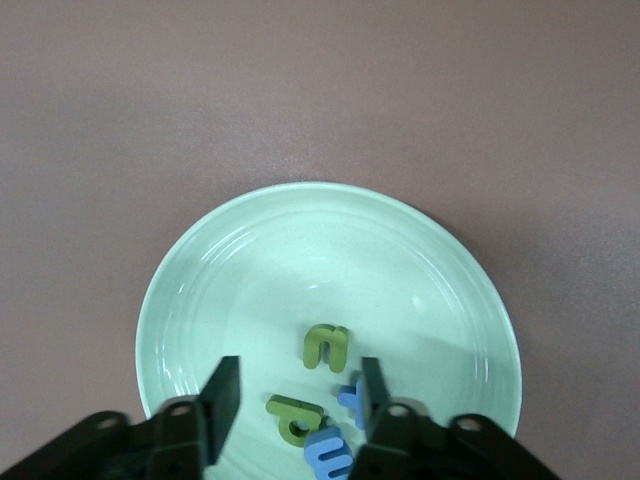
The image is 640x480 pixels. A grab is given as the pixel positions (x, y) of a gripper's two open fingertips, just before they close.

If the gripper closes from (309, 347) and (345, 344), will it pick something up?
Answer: No

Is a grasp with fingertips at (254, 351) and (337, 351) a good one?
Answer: No

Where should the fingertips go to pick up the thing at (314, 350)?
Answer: [[287, 342], [369, 349]]

